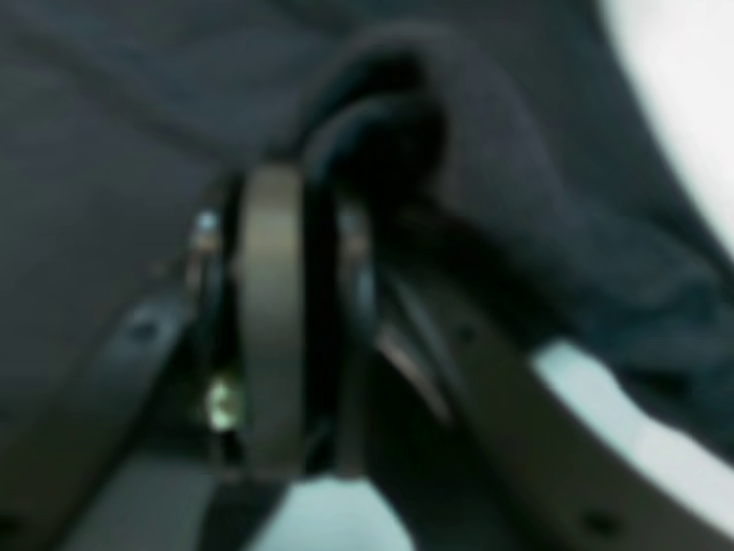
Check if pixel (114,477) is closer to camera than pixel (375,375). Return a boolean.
true
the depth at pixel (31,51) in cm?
The camera's distance to pixel (31,51) comes out to 23.9 cm.
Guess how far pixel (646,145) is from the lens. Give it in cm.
The estimated depth of pixel (646,145) from the camera is 20.0 cm.
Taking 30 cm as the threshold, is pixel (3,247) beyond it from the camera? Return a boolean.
false
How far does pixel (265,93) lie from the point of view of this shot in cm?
The image puts pixel (265,93) at a depth of 22.6 cm.
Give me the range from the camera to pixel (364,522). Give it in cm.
From the viewpoint of this photo, pixel (364,522) is 17.9 cm away.
